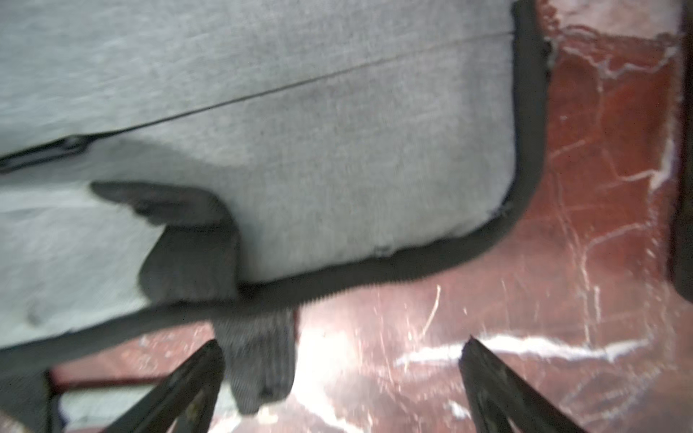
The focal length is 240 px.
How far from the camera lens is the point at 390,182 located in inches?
3.48

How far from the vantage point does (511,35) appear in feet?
0.271

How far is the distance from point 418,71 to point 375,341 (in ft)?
0.384

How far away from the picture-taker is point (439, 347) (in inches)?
5.06

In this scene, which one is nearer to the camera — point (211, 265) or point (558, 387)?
point (211, 265)

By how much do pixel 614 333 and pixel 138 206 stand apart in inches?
8.87

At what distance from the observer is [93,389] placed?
13.2 centimetres

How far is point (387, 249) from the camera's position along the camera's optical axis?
94 millimetres

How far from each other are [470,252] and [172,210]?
10.9cm

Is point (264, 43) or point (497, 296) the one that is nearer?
point (264, 43)

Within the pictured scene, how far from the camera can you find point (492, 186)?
0.089 metres

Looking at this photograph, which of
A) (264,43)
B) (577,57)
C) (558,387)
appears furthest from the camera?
(558,387)

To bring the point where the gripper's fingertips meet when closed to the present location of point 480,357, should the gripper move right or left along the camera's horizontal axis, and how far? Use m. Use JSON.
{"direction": "right", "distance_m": 0.048}

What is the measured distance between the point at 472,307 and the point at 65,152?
182mm

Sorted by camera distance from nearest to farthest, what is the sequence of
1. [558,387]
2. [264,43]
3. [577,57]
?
[264,43] → [577,57] → [558,387]

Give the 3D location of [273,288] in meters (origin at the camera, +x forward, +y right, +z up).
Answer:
(0.096, -0.027, -0.028)

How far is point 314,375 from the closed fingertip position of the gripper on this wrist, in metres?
0.050

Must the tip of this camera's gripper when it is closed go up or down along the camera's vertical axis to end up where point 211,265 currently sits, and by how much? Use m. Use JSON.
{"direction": "up", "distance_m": 0.034}

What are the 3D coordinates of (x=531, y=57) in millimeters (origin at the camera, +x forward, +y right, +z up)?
(83, 66, 50)

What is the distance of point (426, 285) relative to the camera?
4.84 inches

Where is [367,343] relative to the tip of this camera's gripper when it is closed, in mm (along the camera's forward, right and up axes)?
(33, 13, -13)

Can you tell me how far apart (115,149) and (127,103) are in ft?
0.054

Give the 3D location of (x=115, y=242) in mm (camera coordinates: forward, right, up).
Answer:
(91, -84, -10)

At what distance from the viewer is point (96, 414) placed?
132mm

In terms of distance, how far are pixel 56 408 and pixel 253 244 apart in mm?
152

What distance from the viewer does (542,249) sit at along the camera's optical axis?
119 millimetres
